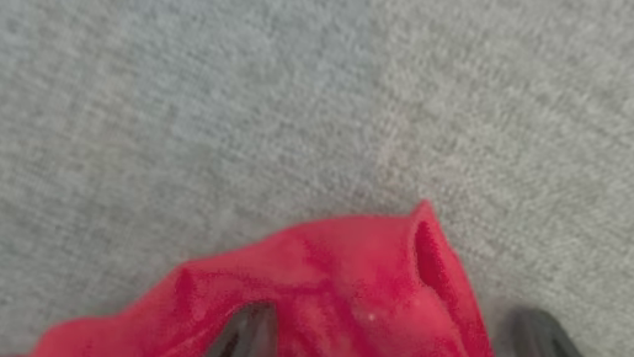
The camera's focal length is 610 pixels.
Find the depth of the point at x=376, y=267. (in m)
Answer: 0.090 m
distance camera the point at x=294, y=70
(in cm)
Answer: 9.2 cm
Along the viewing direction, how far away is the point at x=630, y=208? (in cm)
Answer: 9.2 cm
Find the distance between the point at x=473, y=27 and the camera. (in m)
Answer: 0.092 m
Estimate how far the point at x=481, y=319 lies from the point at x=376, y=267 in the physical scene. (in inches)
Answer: 0.8 in
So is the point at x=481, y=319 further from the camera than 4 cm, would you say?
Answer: Yes
